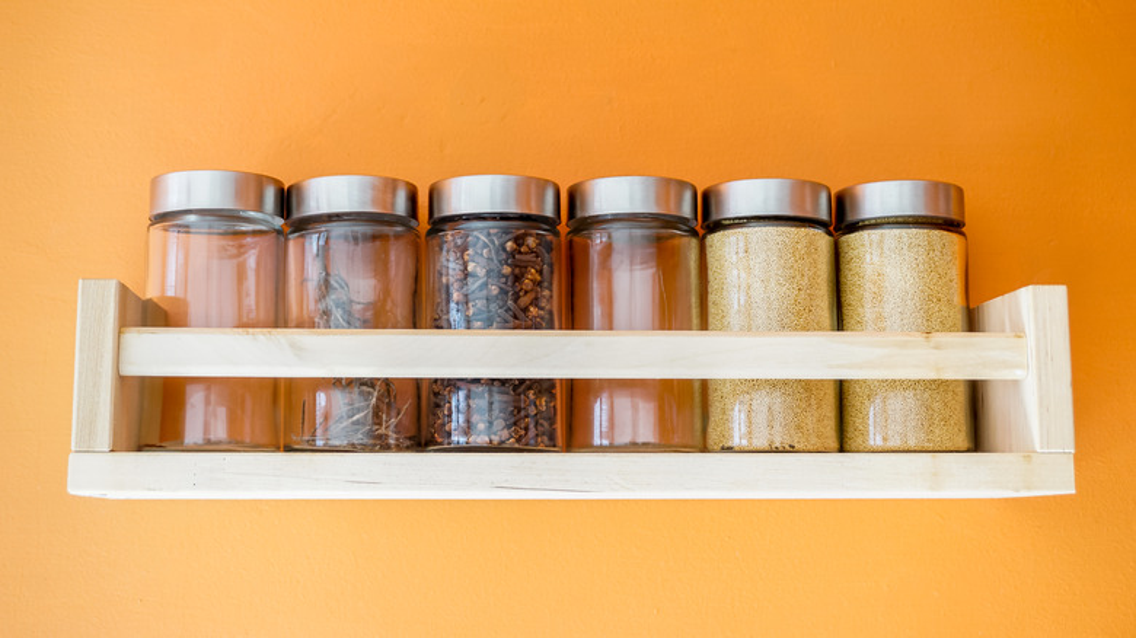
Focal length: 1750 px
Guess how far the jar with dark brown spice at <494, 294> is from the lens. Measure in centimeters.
Around 69.4 cm
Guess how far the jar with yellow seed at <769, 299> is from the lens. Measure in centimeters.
Around 69.9 cm
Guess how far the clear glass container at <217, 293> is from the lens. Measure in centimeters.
Around 70.3 cm
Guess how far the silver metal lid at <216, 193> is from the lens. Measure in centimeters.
Around 69.7 cm
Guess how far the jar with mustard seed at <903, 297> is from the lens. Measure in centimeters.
Around 70.4 cm
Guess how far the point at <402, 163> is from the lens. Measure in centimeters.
Around 79.3 cm
